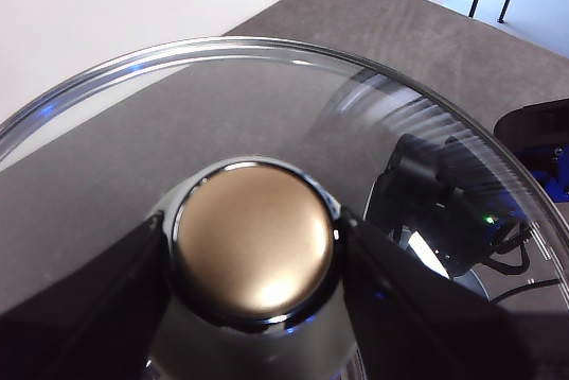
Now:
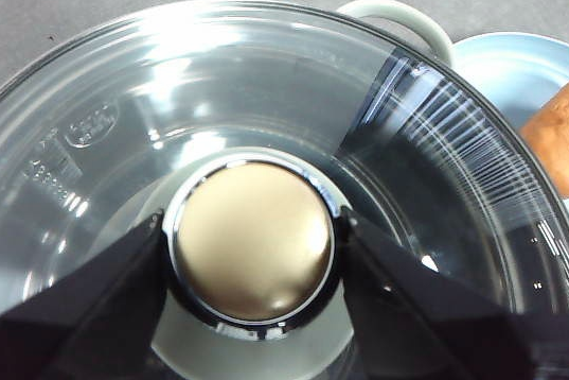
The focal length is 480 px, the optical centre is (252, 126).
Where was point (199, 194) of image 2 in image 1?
moved
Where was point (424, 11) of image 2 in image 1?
hidden
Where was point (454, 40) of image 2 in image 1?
hidden
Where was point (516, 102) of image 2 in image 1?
hidden
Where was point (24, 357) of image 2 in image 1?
on the gripper
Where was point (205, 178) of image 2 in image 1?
moved
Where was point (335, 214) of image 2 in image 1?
on the gripper
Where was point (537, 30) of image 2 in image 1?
hidden
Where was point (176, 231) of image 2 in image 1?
moved
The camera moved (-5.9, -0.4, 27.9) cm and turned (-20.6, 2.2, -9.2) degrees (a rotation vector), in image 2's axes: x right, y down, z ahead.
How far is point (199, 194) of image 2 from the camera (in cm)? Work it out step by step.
Match in image 1: it moved, so can't triangulate
Estimated depth ≈ 11.0 cm
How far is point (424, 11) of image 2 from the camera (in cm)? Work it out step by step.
Match in image 1: hidden, so can't triangulate
Estimated depth ≈ 39.7 cm
